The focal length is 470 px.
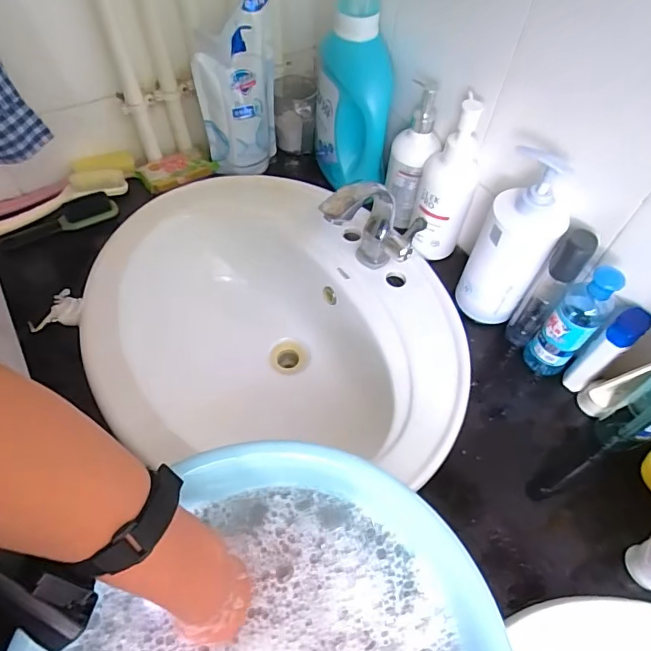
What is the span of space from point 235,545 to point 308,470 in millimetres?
86

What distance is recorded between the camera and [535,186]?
488 millimetres

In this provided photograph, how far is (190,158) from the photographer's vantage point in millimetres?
762

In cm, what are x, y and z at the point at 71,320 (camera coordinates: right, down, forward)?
(-32.7, -0.7, 60.7)

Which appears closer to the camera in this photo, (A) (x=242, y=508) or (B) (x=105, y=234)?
(A) (x=242, y=508)

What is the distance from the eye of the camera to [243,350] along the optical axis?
74.7cm

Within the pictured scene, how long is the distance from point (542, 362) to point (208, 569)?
0.445 m

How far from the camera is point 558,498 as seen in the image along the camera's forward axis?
71.8 centimetres

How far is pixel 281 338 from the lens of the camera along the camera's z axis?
0.746 meters

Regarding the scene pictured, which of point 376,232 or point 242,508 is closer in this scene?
point 242,508

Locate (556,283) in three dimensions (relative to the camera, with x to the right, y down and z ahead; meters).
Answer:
(0.258, -0.047, 0.526)

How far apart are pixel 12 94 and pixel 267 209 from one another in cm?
34.7

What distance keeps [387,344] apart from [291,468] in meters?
0.278

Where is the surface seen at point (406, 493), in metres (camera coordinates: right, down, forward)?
(0.065, 0.135, 0.380)

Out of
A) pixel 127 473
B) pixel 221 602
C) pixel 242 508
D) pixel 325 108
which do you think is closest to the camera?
pixel 127 473

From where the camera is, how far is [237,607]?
0.355 m

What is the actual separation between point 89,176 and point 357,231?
0.417m

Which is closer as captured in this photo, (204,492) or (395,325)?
(204,492)

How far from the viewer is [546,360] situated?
0.565m

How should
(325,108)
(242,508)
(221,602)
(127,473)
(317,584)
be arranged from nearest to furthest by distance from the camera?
(127,473) < (221,602) < (317,584) < (242,508) < (325,108)

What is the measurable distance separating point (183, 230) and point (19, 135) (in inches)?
9.12

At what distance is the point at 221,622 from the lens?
346mm

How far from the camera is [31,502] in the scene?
234mm
